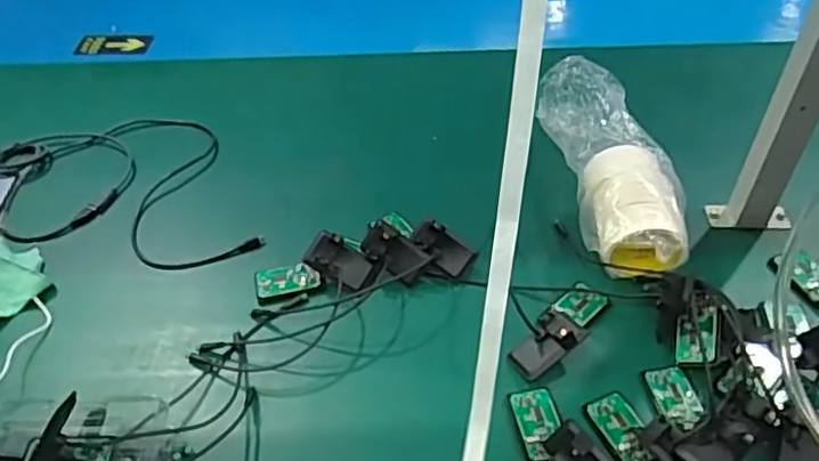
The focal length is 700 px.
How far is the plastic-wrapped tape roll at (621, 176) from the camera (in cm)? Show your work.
Endpoints: (573, 55), (654, 270)
True size ≈ 30.1 cm
Size in pixels = √((654 − 573)² + (270 − 55)²) = 230 px
Distance from the camera = focal length × true size / size in pixels = 700 × 30.1 / 230 = 91.6 cm
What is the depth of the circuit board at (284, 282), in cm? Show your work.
Endpoints: (255, 289), (320, 274)
True size ≈ 8.0 cm
Size in pixels = √((320 − 255)² + (289 − 274)²) = 67 px
Distance from the camera = focal length × true size / size in pixels = 700 × 8.0 / 67 = 83.6 cm
